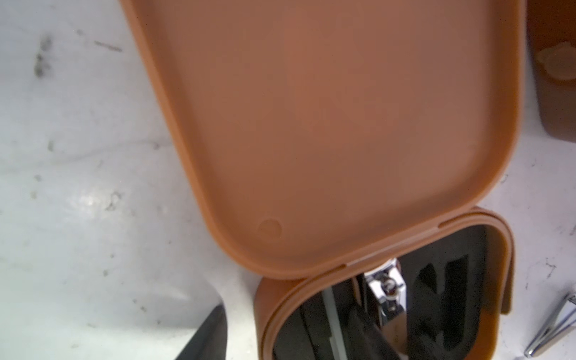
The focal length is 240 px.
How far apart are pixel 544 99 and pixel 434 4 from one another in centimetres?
7.1

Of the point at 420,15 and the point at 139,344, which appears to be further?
the point at 139,344

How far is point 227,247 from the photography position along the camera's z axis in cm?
7.1

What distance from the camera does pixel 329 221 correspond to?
0.256ft

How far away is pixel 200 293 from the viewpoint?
0.294 feet

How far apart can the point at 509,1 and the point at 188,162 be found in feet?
0.34

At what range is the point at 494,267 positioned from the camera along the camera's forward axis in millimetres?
103

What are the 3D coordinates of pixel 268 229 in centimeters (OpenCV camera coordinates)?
(-0.6, 1.5, 7.5)

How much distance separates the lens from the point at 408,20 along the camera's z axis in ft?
0.22

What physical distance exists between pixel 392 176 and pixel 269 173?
4.0 cm

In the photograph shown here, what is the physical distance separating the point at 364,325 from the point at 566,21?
0.11 m

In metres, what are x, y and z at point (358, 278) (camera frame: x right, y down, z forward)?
(0.025, 0.032, 0.085)

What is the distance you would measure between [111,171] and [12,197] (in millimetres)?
25

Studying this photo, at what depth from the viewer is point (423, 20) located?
6.7cm

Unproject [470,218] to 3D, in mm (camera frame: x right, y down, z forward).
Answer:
(66, 13, 86)

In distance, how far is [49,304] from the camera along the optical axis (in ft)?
0.25

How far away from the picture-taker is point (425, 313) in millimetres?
104

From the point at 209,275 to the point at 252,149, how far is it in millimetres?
49

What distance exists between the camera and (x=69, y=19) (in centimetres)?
5.6
